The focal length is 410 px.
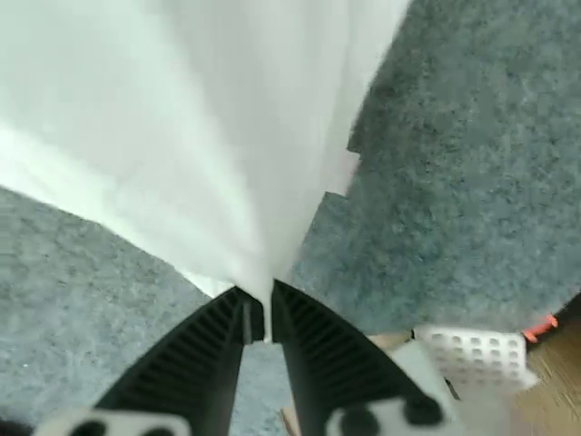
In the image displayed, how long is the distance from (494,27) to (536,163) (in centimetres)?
6.3

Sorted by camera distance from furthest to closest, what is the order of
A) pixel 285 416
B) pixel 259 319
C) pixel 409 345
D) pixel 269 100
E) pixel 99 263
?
pixel 285 416 > pixel 409 345 > pixel 99 263 > pixel 269 100 > pixel 259 319

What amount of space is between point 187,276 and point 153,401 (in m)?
0.110

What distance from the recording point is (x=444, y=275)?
192 mm

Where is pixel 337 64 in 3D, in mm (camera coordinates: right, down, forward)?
(17, -53, 142)

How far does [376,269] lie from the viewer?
0.195 metres

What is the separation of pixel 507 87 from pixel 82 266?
0.633 ft

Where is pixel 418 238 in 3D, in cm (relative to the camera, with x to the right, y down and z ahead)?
(6.0, 0.9, 18.9)

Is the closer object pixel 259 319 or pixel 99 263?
pixel 259 319

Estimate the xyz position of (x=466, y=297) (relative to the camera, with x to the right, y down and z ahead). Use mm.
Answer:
(84, 37, 195)

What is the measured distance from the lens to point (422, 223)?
0.614ft

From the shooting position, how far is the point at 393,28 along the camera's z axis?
0.477 feet

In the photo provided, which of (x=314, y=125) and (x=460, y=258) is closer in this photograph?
(x=314, y=125)

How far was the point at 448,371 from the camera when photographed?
21.7 centimetres

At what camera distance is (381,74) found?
153 mm

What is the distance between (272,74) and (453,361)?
0.170 m

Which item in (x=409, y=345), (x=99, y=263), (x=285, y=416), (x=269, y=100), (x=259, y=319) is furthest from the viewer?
(x=285, y=416)

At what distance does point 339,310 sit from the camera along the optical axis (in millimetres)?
204

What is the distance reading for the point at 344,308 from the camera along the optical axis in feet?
0.669

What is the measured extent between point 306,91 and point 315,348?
0.289 ft

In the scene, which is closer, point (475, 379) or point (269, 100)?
point (269, 100)

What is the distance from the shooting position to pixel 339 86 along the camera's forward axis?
0.146 metres

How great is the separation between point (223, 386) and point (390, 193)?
11.7 cm
